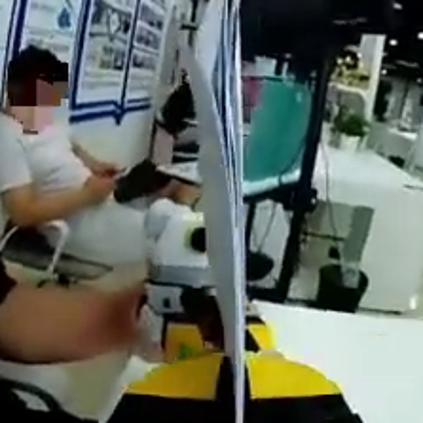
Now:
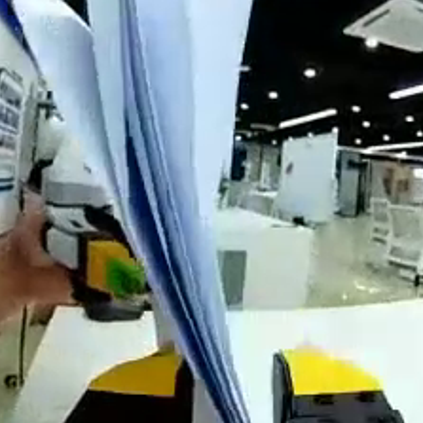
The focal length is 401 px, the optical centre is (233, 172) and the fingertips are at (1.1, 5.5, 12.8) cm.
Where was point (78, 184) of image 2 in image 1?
[176, 266]
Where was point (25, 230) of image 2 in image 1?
[125, 297]
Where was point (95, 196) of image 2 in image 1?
[194, 275]
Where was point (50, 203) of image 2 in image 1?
[149, 278]
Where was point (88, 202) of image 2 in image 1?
[184, 281]
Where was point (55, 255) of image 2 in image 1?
[144, 327]
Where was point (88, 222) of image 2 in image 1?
[179, 302]
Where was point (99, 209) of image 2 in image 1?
[199, 288]
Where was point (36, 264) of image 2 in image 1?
[128, 327]
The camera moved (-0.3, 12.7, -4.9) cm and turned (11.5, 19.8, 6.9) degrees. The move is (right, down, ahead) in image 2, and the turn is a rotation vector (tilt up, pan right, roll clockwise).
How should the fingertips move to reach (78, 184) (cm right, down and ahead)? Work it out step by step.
Match in image 1: (176, 266)
Lens distortion: small
Without the rotation = (176, 266) rotated by (-11.5, -19.8, -6.9) degrees = (30, 392)
Shift in y = 392 − 184 = 208 px
Pixels from centre = 392 − 172 = 220 px
Depth = (focal length × move down − pixels from centre × move ahead) ÷ shift = (401 × 12.7 − 220 × (-4.9)) ÷ 208 = (5092.7 − (-1078)) ÷ 208 = 6170.7 ÷ 208 = 29.7 cm
Right of the camera ≈ -12.1 cm
Down from the camera ≈ 0.9 cm
Offset = (right, down, depth) − fingertips = (-12.1, 0.9, 29.7) − (1.1, 5.5, 12.8) = (-13.2, -4.6, 16.9) cm
Between the fingers? no
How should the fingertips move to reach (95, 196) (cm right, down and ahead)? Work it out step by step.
Match in image 1: (194, 275)
Lens distortion: small
Without the rotation = (194, 275) rotated by (-11.5, -19.8, -6.9) degrees = (54, 397)
Shift in y = 397 − 196 = 201 px
Pixels from centre = 397 − 172 = 225 px
Depth = (focal length × move down − pixels from centre × move ahead) ÷ shift = (401 × 12.7 − 225 × (-4.9)) ÷ 201 = (5092.7 − (-1102.5)) ÷ 201 = 6195.2 ÷ 201 = 30.8 cm
Right of the camera ≈ -11.0 cm
Down from the camera ≈ 1.9 cm
Offset = (right, down, depth) − fingertips = (-11.0, 1.9, 30.8) − (1.1, 5.5, 12.8) = (-12.1, -3.6, 18.0) cm
Between the fingers? no
